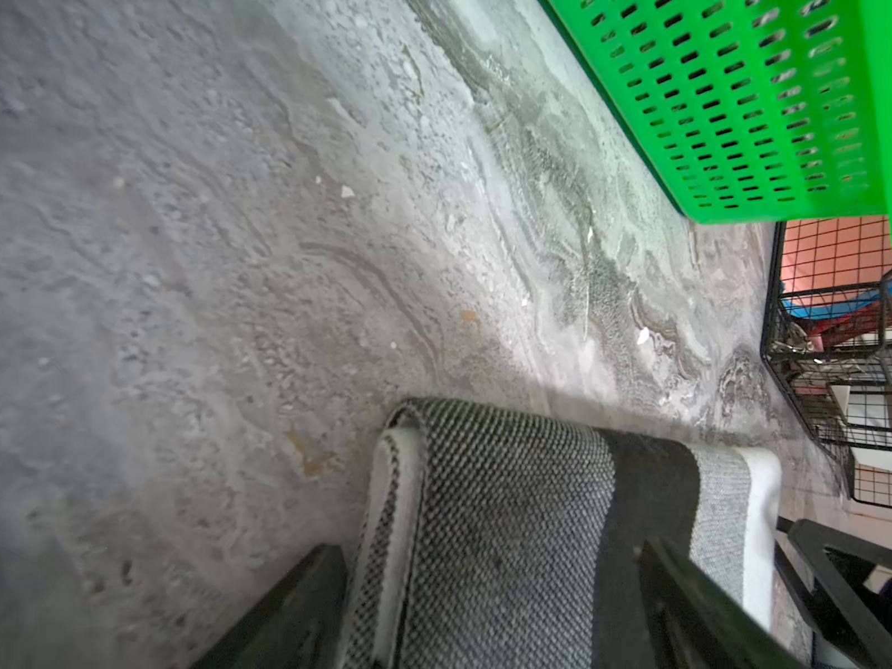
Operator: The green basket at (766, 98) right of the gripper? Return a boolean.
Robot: true
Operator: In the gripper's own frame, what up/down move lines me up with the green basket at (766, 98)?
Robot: up by 10.1 cm
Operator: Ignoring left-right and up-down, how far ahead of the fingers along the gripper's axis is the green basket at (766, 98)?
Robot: about 10.4 cm
